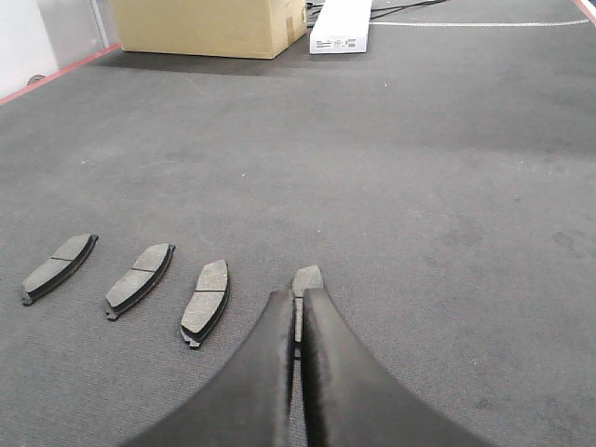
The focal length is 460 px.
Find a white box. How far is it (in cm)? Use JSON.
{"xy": [340, 32], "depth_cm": 113.3}
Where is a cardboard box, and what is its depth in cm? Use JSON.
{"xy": [230, 28], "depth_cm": 113.3}
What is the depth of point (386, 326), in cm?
43.7
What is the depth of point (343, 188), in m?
0.638
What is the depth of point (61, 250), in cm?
55.1
